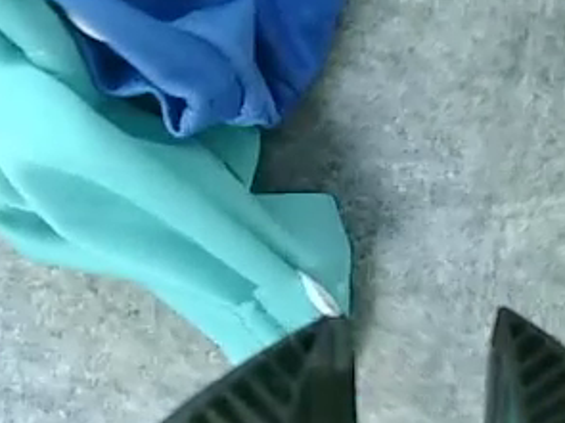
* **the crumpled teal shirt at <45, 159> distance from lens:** 7.2 inches
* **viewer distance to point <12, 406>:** 11.0 inches
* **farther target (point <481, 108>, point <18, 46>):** point <481, 108>
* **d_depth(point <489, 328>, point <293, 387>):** 4.9 inches
